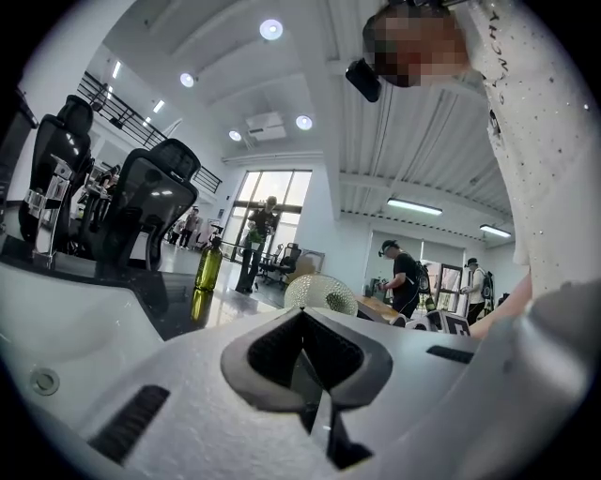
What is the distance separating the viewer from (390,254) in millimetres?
1639

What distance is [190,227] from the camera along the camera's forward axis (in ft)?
14.797

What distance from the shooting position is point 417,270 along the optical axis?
1.363 m

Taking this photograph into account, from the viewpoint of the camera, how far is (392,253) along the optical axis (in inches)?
63.97

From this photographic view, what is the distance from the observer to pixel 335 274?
3.992 meters

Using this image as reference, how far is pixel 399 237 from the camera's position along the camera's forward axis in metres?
3.982

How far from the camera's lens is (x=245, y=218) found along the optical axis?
5218mm

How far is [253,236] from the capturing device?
1919 mm
